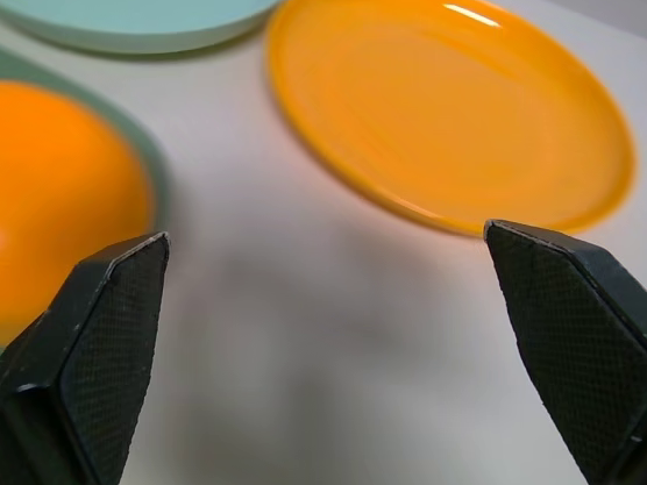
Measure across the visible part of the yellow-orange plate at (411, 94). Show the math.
True size ≈ 19.8 cm
Opposite edges: (269, 36), (629, 184)
Apparent size = √((629 - 269)² + (184 - 36)²) = 389 px
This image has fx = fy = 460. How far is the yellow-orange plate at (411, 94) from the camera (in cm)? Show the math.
Distance = focal length × true size / apparent size = 460 × 19.8 / 389 = 23.4 cm
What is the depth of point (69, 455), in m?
0.062
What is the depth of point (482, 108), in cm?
26.3
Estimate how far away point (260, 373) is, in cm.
14.4
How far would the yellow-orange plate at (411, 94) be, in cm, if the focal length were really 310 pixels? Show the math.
Distance = focal length × true size / apparent size = 310 × 19.8 / 389 = 15.8 cm
